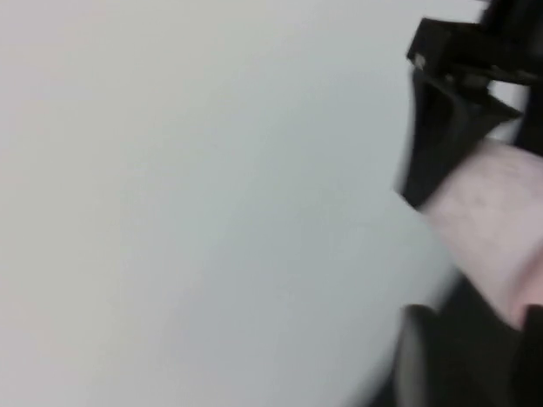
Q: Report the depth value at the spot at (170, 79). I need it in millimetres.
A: 534 millimetres
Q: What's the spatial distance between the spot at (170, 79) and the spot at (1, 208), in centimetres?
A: 20.7 centimetres
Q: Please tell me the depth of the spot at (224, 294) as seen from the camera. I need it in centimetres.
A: 63.1 centimetres
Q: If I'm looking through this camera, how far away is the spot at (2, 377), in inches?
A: 22.3 inches
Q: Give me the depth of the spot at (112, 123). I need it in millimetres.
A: 527 millimetres
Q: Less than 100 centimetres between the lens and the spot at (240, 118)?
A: Yes
